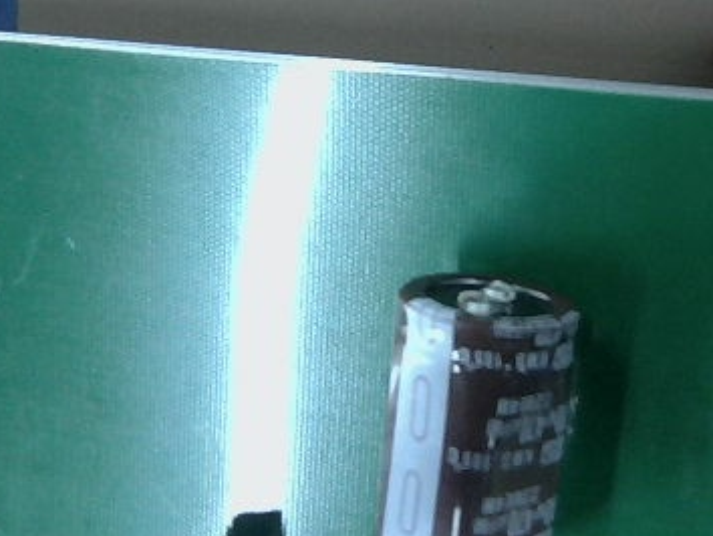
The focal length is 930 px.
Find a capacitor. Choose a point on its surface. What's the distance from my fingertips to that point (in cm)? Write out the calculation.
Where the fingertips would meet: at (532, 535), depth ≈ 16.0 cm
Capacitor: at (482, 377), depth ≈ 14.3 cm
Forward = object depth - fingertip depth = 14.3 - 16.0 = -1.7 cm
Right of the fingertips ≈ -0.9 cm
Down from the fingertips ≈ -3.1 cm
Straight-line distance = √(forward² + right² + down²) = √((-1.7)² + (-0.9)² + (-3.1)²) = 3.6 cm
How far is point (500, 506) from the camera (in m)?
0.148
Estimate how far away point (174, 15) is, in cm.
25.3
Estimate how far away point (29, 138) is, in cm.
19.3
